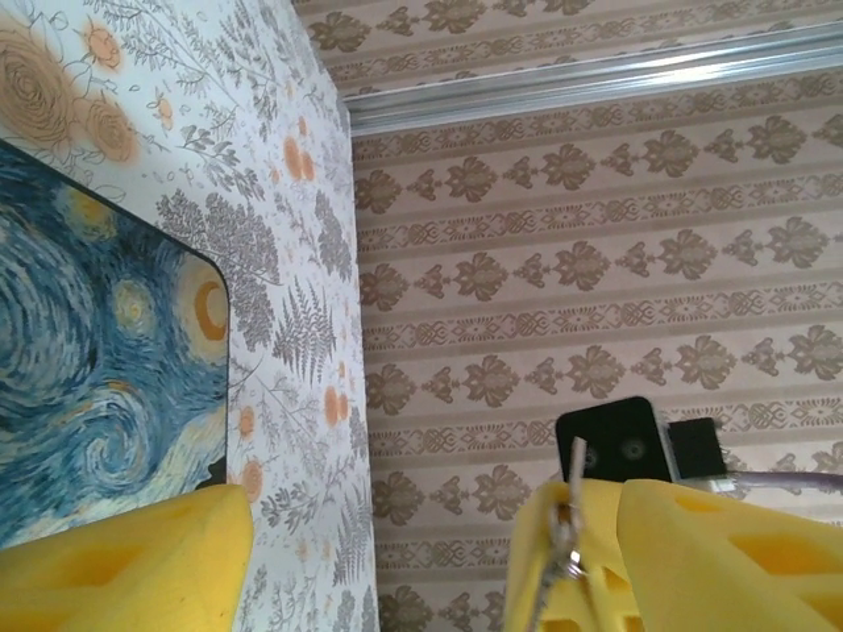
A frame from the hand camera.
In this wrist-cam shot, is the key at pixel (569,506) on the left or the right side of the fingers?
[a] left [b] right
b
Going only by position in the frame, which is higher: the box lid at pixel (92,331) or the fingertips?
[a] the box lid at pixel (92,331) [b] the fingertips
a
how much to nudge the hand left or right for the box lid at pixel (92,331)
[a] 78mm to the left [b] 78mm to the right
a
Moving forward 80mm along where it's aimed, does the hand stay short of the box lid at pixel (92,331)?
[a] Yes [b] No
b
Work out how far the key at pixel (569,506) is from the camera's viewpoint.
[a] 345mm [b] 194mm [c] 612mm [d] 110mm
d
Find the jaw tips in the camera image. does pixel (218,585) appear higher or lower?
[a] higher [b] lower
b
